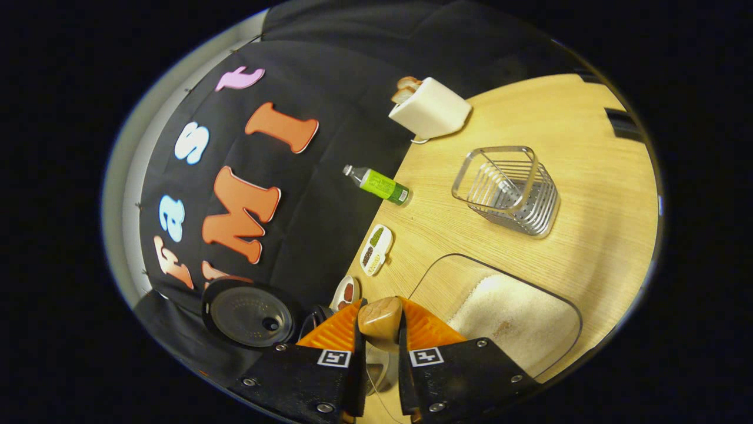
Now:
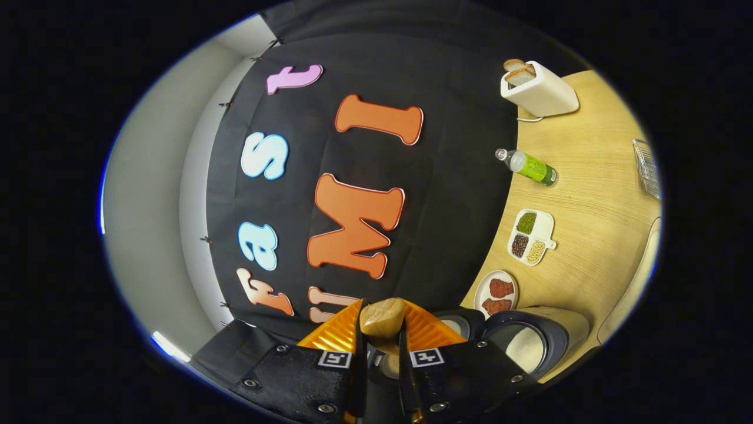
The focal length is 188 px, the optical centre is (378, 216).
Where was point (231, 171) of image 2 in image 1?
[168, 150]
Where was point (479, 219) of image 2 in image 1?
[344, 226]
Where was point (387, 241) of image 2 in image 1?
[262, 231]
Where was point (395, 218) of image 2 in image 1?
[270, 213]
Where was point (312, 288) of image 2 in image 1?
[204, 263]
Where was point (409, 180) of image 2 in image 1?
[289, 182]
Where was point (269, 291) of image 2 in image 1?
[175, 261]
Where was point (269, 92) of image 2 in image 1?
[217, 88]
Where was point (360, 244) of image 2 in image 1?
[241, 229]
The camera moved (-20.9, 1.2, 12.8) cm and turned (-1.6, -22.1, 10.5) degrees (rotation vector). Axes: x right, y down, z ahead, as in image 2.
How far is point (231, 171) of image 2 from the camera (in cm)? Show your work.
In image 1: (168, 150)
Lens distortion: too large to triangulate
Depth by eye ≈ 61.3 cm
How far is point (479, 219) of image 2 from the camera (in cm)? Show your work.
In image 1: (344, 226)
Lens distortion: too large to triangulate
Depth by eye ≈ 63.0 cm
